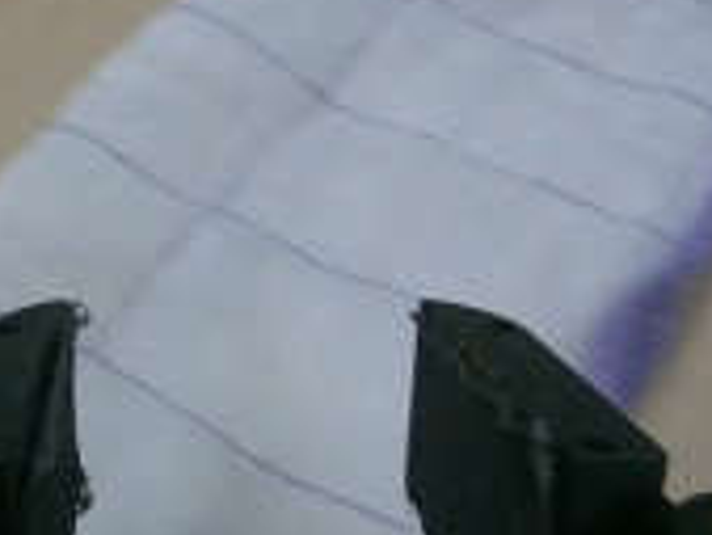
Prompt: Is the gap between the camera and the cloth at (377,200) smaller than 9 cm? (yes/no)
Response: No

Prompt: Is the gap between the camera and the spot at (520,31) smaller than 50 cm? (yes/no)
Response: Yes

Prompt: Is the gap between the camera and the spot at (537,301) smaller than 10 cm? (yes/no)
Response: No

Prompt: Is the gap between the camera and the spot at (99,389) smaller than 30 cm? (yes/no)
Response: Yes

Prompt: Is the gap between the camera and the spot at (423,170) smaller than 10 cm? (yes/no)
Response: No

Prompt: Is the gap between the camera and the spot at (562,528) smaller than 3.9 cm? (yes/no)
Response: No

